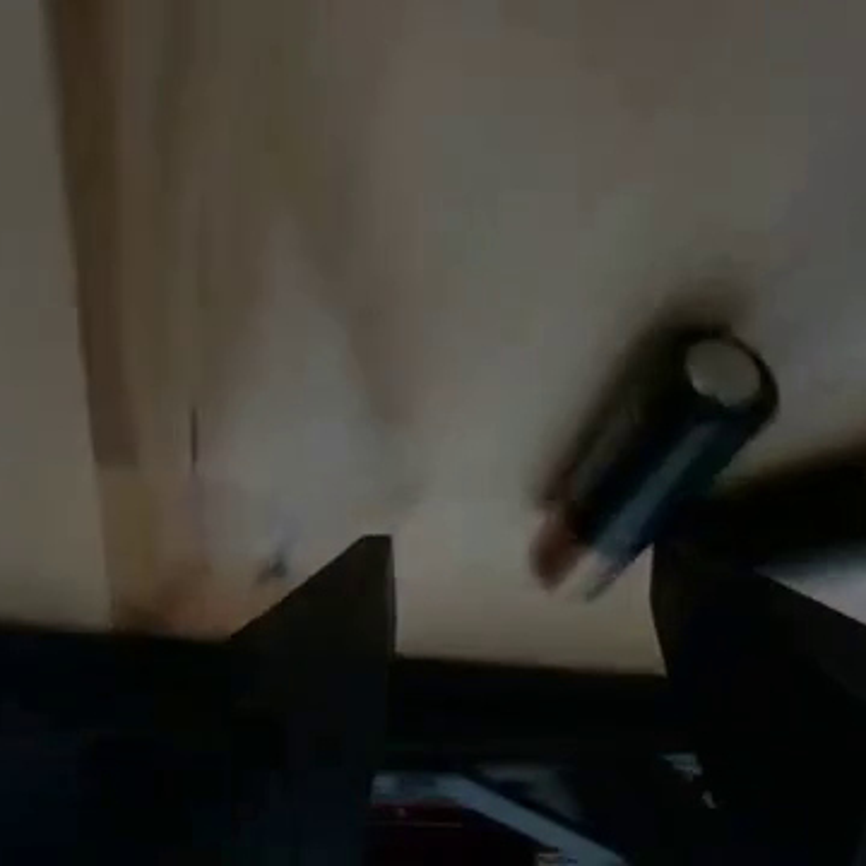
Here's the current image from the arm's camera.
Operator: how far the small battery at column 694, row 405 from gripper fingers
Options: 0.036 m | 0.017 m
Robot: 0.036 m
